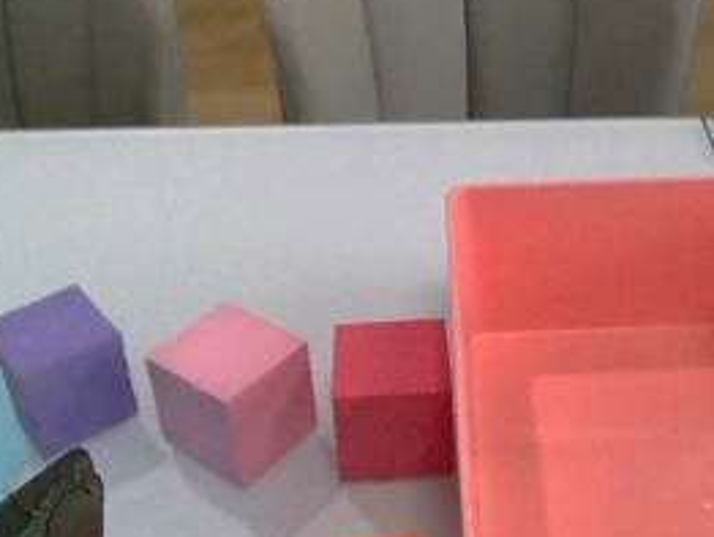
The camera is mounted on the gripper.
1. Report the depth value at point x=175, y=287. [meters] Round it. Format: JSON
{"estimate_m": 0.75}
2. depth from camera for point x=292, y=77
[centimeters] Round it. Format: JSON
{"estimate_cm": 112}
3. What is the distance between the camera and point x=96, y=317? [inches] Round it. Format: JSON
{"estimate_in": 24}
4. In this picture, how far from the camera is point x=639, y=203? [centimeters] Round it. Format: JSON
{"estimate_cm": 62}
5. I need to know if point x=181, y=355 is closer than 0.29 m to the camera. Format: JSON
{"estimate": false}
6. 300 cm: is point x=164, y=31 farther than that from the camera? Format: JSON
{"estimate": false}
